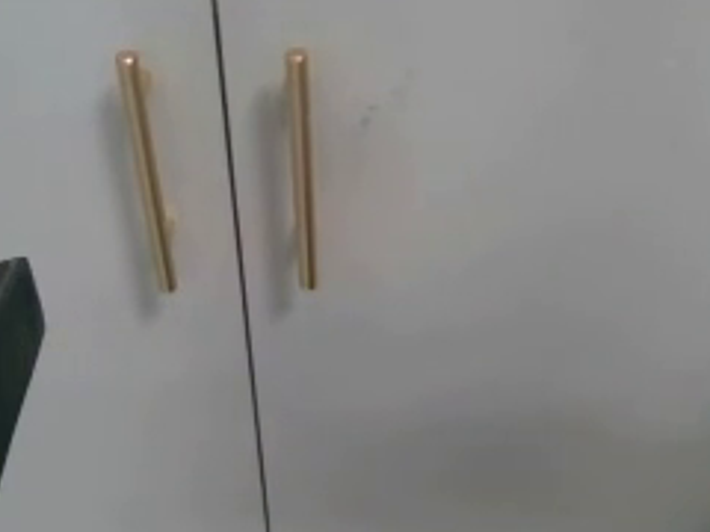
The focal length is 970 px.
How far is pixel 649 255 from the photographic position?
59.8 centimetres

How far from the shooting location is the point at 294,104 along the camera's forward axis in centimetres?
47.9

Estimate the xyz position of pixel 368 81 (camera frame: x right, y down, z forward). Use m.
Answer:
(0.006, -0.095, 0.506)

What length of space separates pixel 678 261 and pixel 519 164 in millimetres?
132

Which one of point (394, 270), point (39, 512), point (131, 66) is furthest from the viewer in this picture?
point (39, 512)

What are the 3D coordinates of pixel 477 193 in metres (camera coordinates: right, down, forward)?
(0.069, -0.041, 0.558)

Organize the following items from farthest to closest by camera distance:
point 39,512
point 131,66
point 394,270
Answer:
point 39,512 > point 394,270 > point 131,66

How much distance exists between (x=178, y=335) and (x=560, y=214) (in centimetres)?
25.0

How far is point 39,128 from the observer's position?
0.511 m

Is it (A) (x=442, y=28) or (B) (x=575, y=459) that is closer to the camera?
(A) (x=442, y=28)

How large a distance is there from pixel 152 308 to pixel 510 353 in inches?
9.33

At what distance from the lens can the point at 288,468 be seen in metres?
0.713

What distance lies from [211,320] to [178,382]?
6.2cm

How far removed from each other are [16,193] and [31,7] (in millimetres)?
114

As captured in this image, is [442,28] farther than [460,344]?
No

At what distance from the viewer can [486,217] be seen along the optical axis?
1.869ft

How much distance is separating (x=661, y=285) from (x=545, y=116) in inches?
6.08

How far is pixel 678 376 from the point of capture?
0.670 meters

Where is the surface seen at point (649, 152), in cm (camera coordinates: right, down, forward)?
(16.3, -6.3, 54.7)

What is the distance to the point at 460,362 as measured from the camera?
0.649 metres

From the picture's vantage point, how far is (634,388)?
67.7 cm

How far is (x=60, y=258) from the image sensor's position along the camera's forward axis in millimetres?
568

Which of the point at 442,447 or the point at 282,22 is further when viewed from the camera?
the point at 442,447
